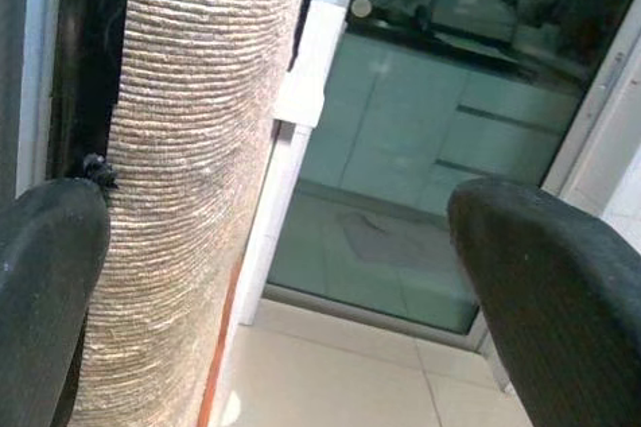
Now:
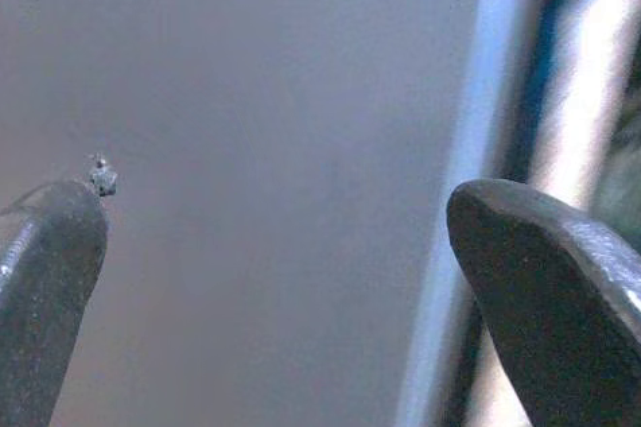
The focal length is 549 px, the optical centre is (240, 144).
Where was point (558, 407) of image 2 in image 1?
on the gripper
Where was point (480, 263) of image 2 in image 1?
on the gripper
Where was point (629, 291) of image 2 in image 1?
on the gripper
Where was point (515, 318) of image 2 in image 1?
on the gripper
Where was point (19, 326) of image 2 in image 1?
on the gripper
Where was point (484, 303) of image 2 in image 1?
on the gripper
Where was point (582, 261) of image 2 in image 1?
on the gripper
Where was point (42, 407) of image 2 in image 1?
on the gripper
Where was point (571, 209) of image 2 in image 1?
on the gripper
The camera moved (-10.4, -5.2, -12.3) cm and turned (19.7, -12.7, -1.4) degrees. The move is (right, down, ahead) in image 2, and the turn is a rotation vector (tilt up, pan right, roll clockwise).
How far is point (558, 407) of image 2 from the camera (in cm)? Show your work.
Same point in image 1: it moves with the camera, so can't triangulate
Depth ≈ 7.0 cm
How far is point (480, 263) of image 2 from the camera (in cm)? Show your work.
Same point in image 1: it moves with the camera, so can't triangulate
Depth ≈ 9.1 cm
